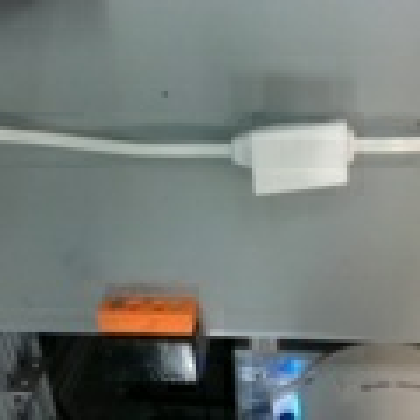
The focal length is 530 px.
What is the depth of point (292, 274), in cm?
29.7
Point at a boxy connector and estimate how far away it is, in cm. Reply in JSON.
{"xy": [299, 159], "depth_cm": 24.2}
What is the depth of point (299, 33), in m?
0.241
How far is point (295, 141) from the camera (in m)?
0.239
